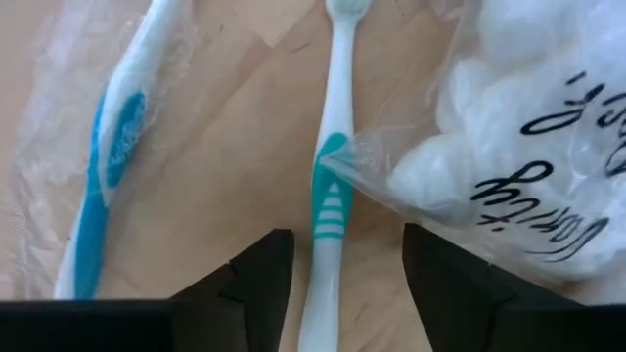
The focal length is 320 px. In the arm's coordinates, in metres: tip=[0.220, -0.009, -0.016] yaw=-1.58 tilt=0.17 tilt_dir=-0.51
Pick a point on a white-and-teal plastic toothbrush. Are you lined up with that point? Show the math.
White-and-teal plastic toothbrush: at (332, 197)
Going straight down, the gripper lands at: (344, 234)
Error right in the picture ≈ -0.005 m
Error up in the picture ≈ 0.015 m
Picture right, in the arm's axes = (cos(yaw), sin(yaw)) = (cos(-1.58), sin(-1.58)) = (-0.009, -1.000)
Picture up, in the arm's axes = (-sin(yaw), cos(yaw)) = (1.000, -0.009)
Move = error right · picture right + error up · picture up = -0.005 · (-0.009, -1.000) + 0.015 · (1.000, -0.009) = (0.015, 0.005) m
New position = tip + move = (0.220, -0.009) + (0.015, 0.005) = (0.235, -0.004) m
Length of the move = √(0.015² + 0.005²) = 0.016 m
Lined up (within 0.02 m)? 0.016 < 0.02, so yes
